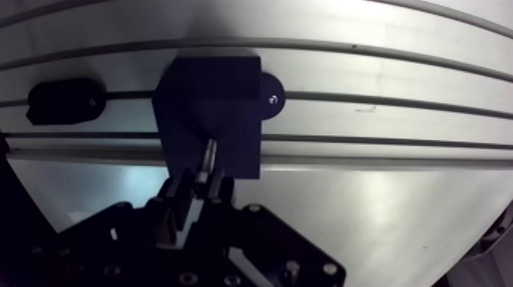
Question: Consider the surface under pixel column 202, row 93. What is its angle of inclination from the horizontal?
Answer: 84 degrees

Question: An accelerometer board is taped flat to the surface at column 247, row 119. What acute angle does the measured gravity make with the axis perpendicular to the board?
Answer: 2 degrees

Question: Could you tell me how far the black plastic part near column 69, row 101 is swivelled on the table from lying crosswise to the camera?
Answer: 3 degrees

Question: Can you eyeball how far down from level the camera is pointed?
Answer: 53 degrees

